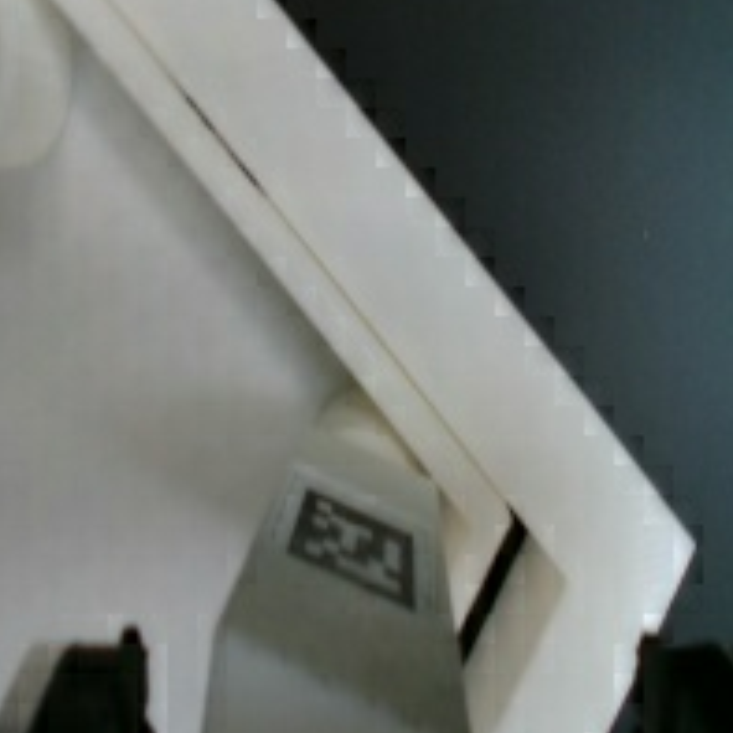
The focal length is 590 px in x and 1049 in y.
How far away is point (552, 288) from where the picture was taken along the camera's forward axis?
6.03 inches

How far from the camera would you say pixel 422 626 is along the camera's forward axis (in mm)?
86

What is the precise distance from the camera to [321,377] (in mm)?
158

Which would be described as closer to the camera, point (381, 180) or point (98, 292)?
point (381, 180)

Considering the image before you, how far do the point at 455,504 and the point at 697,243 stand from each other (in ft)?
0.24

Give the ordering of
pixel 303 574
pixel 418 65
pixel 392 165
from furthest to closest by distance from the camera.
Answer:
pixel 418 65, pixel 392 165, pixel 303 574

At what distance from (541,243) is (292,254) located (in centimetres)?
6.5

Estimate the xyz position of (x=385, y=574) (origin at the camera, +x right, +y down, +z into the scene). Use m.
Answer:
(0.003, 0.019, 0.094)

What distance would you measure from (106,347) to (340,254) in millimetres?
74

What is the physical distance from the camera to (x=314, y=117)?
0.416 feet

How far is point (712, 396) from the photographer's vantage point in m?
0.15

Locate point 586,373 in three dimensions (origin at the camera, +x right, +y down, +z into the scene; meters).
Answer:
(0.057, 0.001, 0.155)

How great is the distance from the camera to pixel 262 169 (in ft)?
0.42

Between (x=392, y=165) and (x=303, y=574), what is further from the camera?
(x=392, y=165)

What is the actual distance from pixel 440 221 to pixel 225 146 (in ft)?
0.16

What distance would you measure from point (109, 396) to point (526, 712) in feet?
0.39

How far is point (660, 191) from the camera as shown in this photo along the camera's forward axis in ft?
0.49

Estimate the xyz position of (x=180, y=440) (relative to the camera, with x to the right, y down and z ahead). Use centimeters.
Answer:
(-5.2, 1.2, 16.2)

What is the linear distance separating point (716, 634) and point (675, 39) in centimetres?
8.8

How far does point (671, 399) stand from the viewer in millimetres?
154

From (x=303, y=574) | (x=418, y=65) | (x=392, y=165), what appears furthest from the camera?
(x=418, y=65)

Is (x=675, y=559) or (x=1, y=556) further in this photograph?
(x=1, y=556)

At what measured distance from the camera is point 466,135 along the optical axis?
15.1 cm
